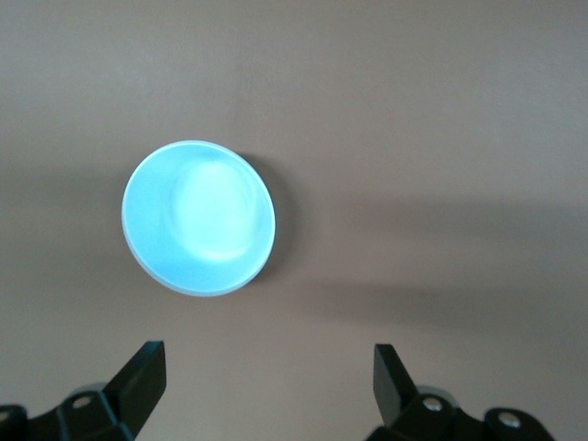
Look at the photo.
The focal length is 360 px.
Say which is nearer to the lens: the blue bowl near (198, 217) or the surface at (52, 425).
The surface at (52, 425)
